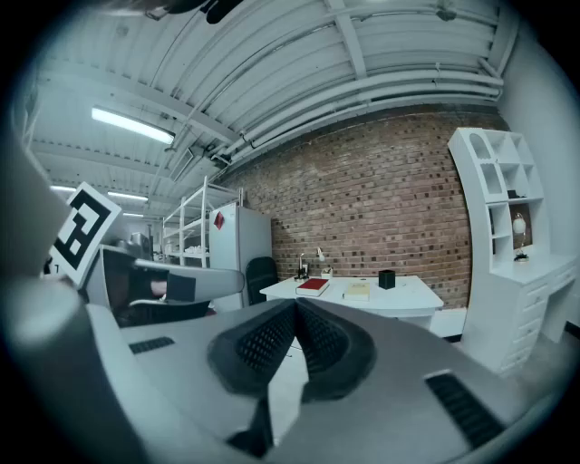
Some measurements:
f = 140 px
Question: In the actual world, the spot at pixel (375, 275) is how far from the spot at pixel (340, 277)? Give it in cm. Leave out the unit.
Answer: 33.3

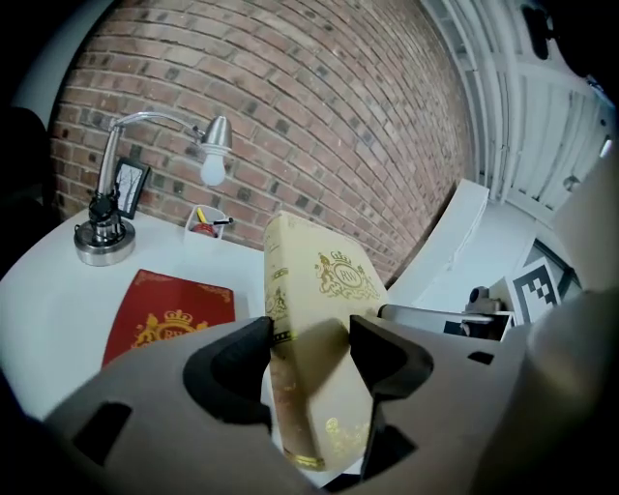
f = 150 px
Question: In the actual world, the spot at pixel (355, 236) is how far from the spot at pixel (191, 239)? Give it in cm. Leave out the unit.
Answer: 66.7

